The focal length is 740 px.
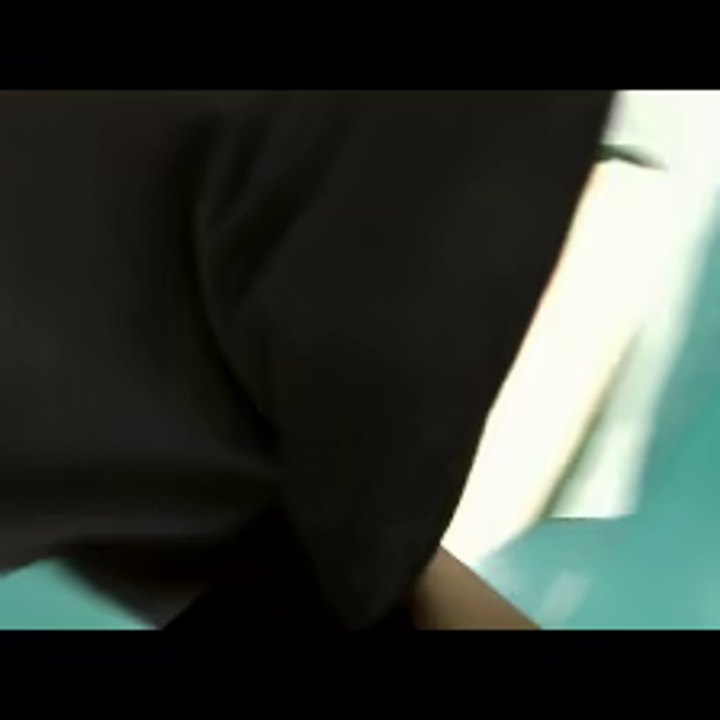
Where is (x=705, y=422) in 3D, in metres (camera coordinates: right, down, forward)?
(0.202, 0.012, 0.380)

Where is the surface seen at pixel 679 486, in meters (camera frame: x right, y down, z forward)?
(0.195, 0.046, 0.393)

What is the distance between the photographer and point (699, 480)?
39.2cm

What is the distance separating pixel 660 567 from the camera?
40.8 cm

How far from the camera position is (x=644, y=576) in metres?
0.410

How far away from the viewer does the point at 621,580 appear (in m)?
0.410

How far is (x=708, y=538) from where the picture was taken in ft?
1.321

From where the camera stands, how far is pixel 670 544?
1.326 ft

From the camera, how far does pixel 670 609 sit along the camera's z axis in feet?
1.367

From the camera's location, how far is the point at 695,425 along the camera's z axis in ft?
1.250

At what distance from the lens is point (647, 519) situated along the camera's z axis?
0.398 meters
